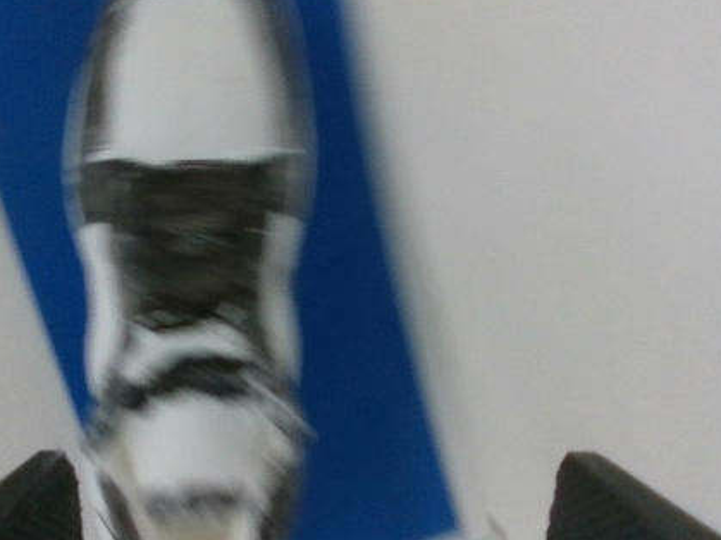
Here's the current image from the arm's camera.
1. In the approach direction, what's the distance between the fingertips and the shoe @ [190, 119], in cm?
7.7 centimeters
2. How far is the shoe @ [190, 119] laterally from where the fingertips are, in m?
Left by 0.026 meters
